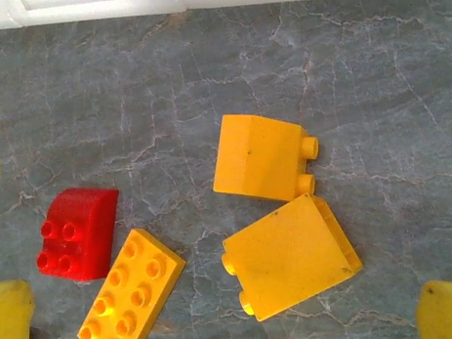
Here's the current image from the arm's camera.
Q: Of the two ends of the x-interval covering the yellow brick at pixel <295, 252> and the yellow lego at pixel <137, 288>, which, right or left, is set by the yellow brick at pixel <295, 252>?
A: right
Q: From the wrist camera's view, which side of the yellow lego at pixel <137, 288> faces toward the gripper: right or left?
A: right
